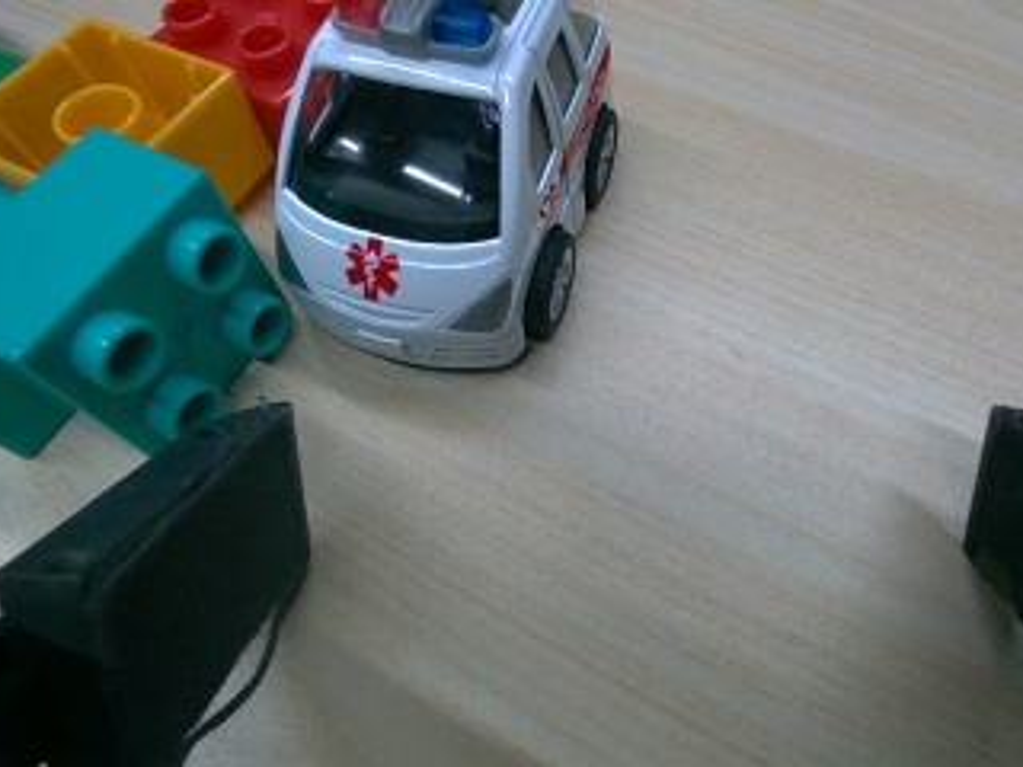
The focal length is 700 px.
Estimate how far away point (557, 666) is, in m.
0.090
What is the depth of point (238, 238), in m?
0.092
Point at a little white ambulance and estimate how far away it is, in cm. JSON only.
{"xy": [449, 142], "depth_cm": 9.4}
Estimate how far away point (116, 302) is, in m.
0.084
